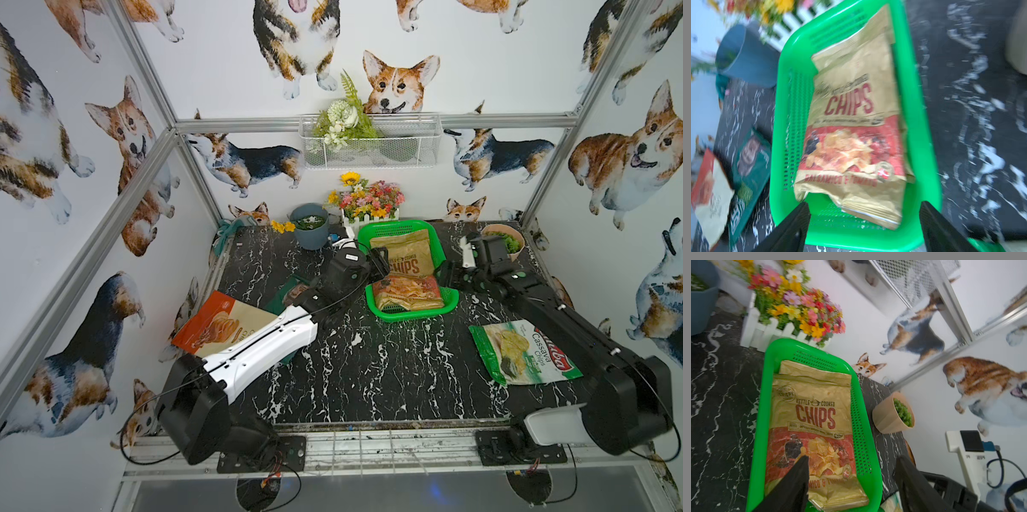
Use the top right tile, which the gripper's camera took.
### How far are the fingers' ends from the green basket at pixel (915, 109) (cm)? Format: JSON
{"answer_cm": 13.1}

